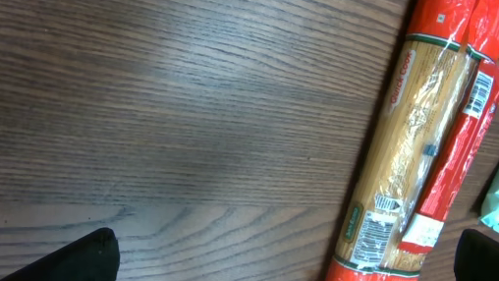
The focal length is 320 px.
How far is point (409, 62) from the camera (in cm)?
23.4
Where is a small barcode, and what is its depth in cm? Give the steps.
Position in the image: (482, 84)
Opposite edges: (471, 115), (487, 74)
Size in the image = sqrt((487 - 471)^2 + (115 - 74)^2) = 44 px
True size ≈ 3.2 cm
Distance from the camera = focal length * true size / size in the image = 320 * 3.2 / 44 = 23.3 cm
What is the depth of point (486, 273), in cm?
7.8
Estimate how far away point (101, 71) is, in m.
0.18
